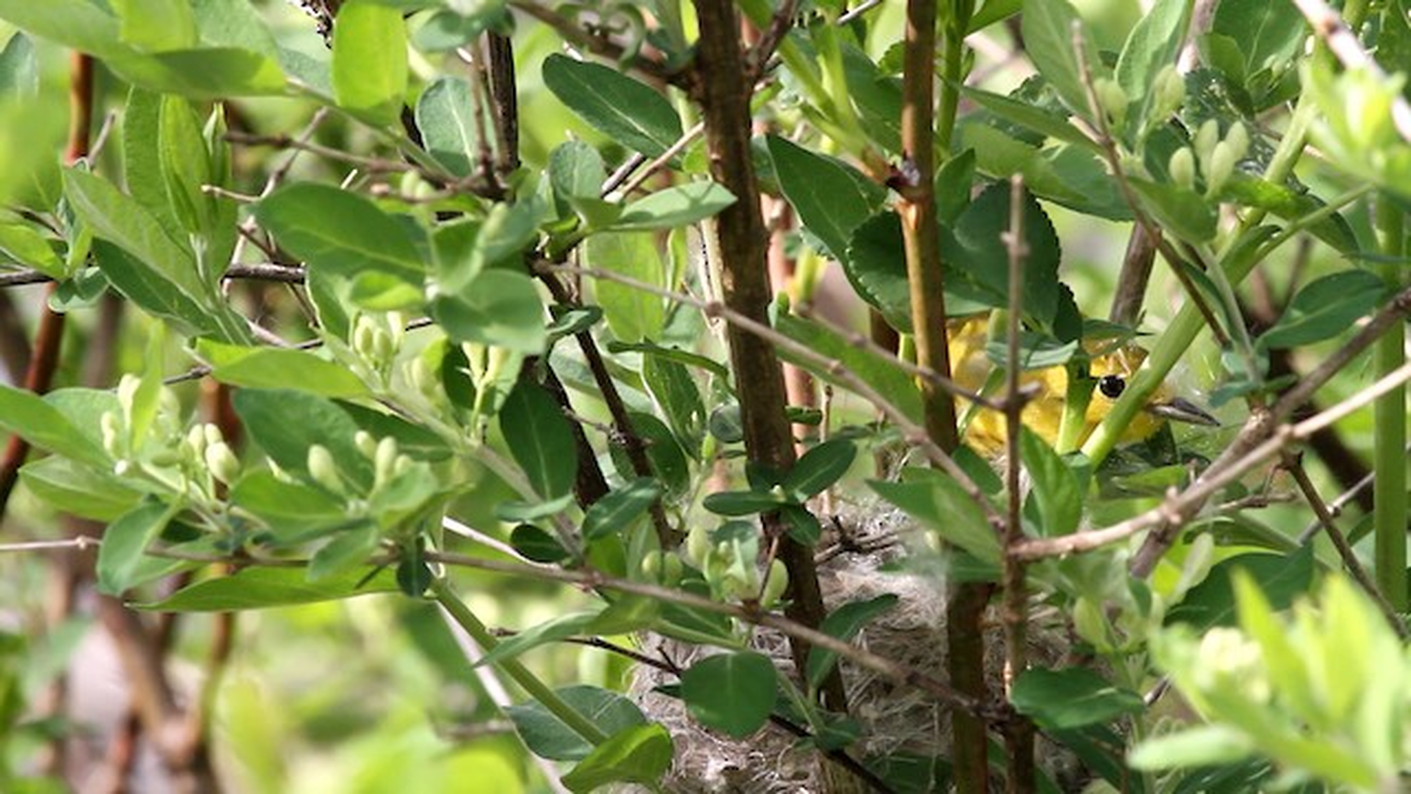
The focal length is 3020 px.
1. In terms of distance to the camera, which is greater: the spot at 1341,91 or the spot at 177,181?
The spot at 177,181
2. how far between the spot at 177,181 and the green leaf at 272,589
~6.4 centimetres
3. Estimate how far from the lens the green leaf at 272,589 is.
~45.9 centimetres
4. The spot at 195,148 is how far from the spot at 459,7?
~6.1 centimetres
